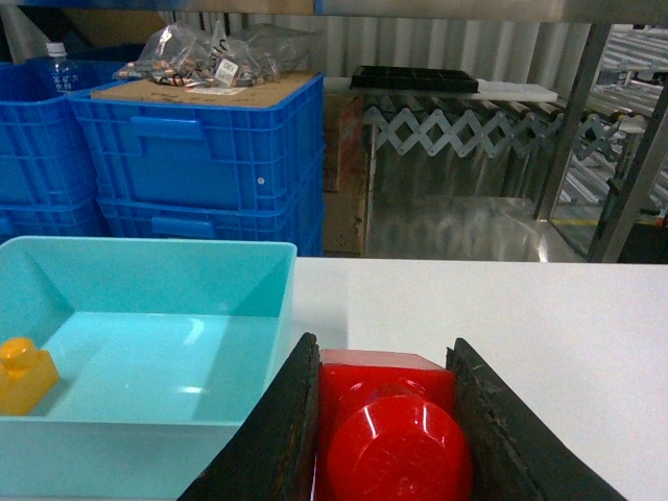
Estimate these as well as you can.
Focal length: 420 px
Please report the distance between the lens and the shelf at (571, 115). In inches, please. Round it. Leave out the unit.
47

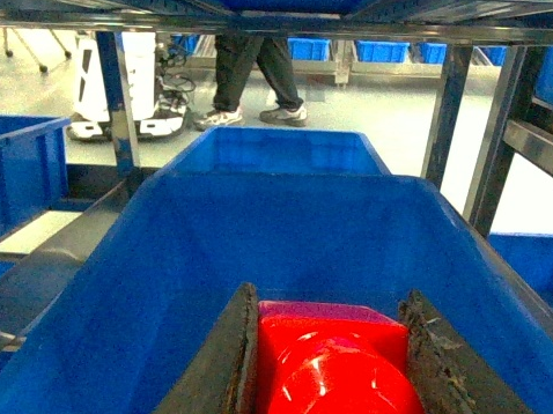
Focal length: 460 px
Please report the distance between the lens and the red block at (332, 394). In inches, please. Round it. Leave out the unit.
3

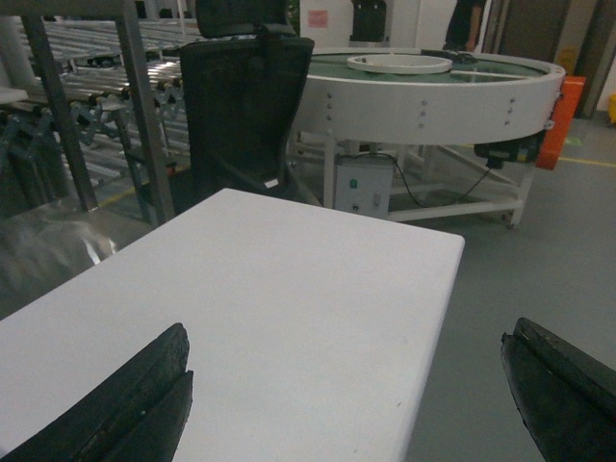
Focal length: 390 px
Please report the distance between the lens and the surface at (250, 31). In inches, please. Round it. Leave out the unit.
44

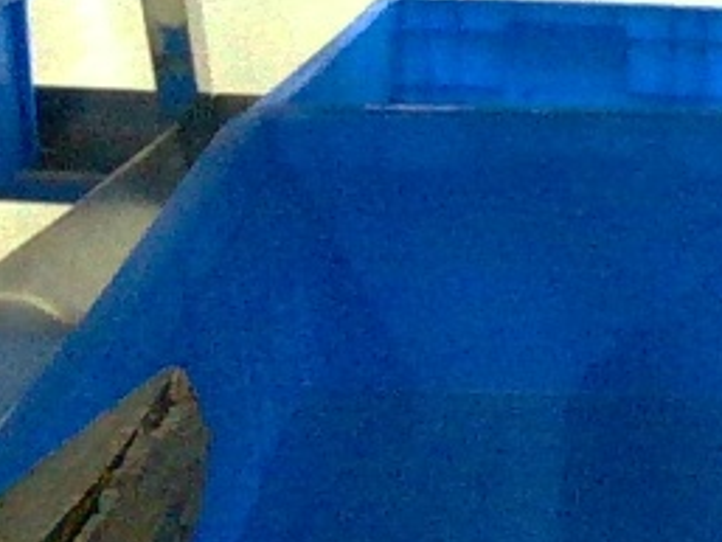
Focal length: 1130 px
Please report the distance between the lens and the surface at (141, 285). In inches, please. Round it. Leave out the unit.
16

